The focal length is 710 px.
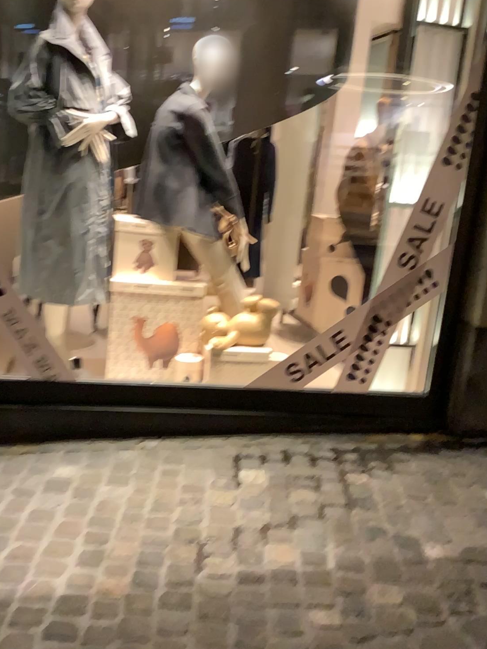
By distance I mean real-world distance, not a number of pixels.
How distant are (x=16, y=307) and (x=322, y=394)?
1453 millimetres

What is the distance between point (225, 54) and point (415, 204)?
1157mm

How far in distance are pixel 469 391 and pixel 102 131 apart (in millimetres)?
2061

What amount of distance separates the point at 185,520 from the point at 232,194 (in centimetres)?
161

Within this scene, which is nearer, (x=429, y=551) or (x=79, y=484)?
(x=429, y=551)

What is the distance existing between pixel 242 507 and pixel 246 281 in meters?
1.22

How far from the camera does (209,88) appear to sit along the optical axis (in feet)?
10.9

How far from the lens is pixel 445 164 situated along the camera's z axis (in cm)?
315

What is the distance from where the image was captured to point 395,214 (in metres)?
3.17

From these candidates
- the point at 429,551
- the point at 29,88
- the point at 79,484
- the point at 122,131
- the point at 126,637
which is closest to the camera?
the point at 126,637

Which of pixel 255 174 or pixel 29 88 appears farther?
pixel 255 174

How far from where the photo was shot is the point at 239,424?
323 centimetres

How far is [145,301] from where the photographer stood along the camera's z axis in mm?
3427

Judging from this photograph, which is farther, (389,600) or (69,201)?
(69,201)

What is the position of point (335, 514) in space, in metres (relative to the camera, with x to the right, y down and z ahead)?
(0.34, 0.70, 2.65)

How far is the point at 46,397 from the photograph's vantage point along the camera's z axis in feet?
9.81

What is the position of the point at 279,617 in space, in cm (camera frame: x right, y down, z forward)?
(10, 84, 206)

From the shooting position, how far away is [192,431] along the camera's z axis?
125 inches

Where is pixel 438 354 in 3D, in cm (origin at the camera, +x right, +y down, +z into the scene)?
(91, 14, 335)

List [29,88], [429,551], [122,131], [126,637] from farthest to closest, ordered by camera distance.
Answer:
[122,131]
[29,88]
[429,551]
[126,637]

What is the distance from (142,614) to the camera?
2032 mm

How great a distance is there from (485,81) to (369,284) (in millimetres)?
1002

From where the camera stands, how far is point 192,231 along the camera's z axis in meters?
3.42
